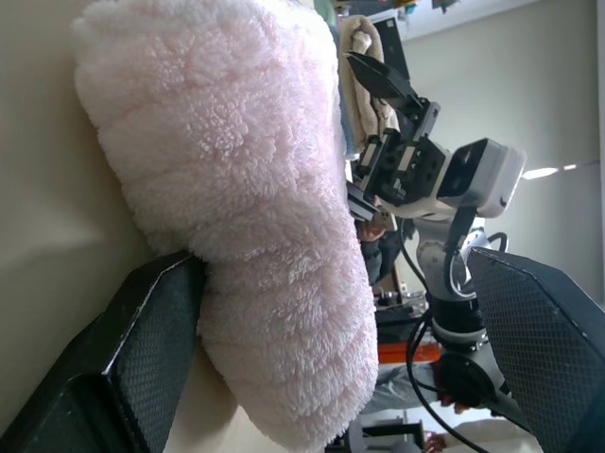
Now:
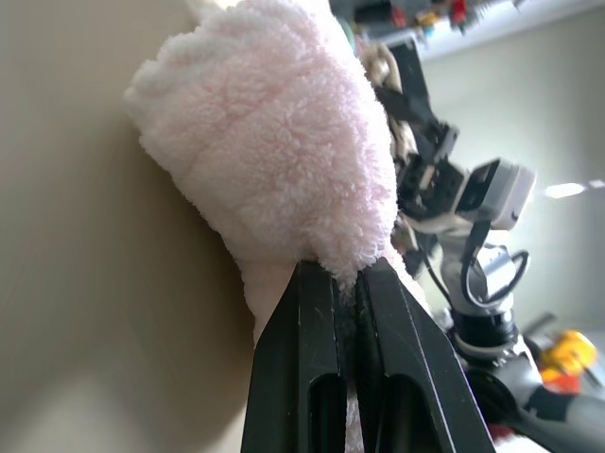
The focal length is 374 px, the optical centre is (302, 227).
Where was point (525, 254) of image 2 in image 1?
[503, 236]
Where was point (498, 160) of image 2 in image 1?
[485, 141]
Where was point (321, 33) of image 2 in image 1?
moved
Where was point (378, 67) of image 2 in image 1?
[360, 40]
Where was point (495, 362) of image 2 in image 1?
[473, 346]
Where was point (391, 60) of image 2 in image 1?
[374, 34]
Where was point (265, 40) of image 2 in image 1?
moved
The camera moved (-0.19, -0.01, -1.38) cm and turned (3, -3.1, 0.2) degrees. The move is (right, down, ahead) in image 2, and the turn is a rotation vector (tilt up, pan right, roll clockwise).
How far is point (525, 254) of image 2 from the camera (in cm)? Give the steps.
In image 1: (503, 236)
Lens distortion: small
Without the rotation = (503, 236) rotated by (-3, 3.1, -0.2) degrees = (531, 255)
Shift in x = 531 − 525 = 6 px, too small to triangulate
Depth by eye ≈ 34.8 cm
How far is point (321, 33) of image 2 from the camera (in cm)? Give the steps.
In image 1: it moved, so can't triangulate
Depth by eye ≈ 7.8 cm
